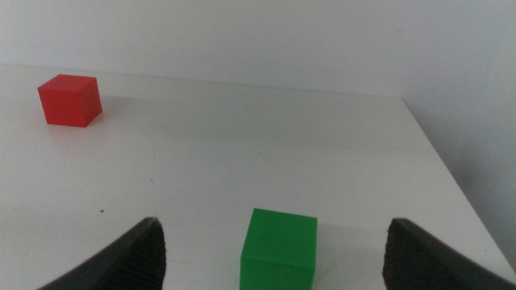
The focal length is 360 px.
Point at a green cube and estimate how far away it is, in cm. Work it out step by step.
Position in the image: (278, 250)
Edges: (242, 249), (316, 252)
Size in the image = sqrt((316 - 242)^2 + (252 - 249)^2) = 74 px
Actual size: about 5.0 cm
Distance = focal length * actual size / size in the image = 360 * 5.0 / 74 = 24.3 cm
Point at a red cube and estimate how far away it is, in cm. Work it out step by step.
Position in the image: (68, 93)
Edges: (67, 124), (72, 75)
Size in the image = sqrt((72 - 67)^2 + (124 - 75)^2) = 49 px
Actual size: about 6.9 cm
Distance = focal length * actual size / size in the image = 360 * 6.9 / 49 = 50.7 cm
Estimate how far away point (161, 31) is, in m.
0.60
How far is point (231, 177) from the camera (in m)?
0.40
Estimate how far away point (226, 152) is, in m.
0.45
